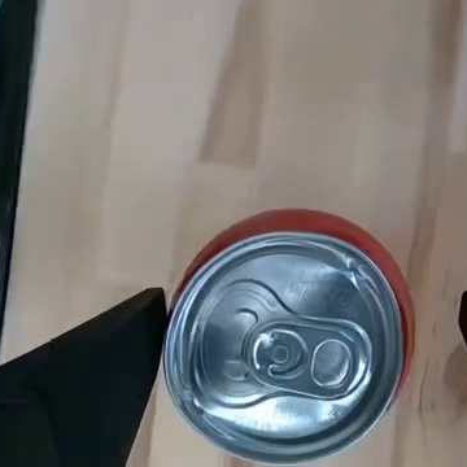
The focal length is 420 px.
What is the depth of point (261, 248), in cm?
10.0
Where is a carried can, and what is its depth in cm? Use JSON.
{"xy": [289, 345], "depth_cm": 10.1}
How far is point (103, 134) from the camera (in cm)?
22.9
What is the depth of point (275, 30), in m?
0.22
